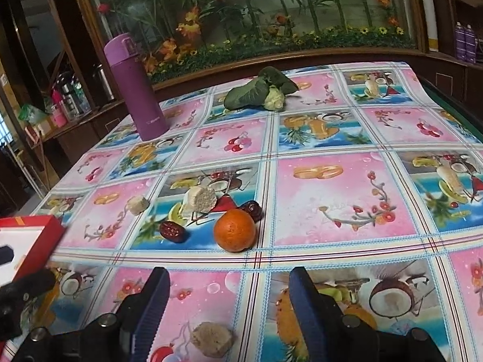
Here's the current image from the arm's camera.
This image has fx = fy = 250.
Input: Should someone behind the camera, looking the same way, grab the purple flask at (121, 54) with their right or left hand if they want to reach across their body?
Output: right
Input: If the camera were focused on the orange at (234, 230), would switching to the purple flask mean focusing farther away?
Output: yes
Input: If a marble started at the purple flask and rolled straight toward the left edge of the photo, would it cross the photo's centre line?
Output: no
Input: Relative to the purple flask, does the dark fruit at (171, 230) belong to the foreground or the background of the shot?
Output: the foreground
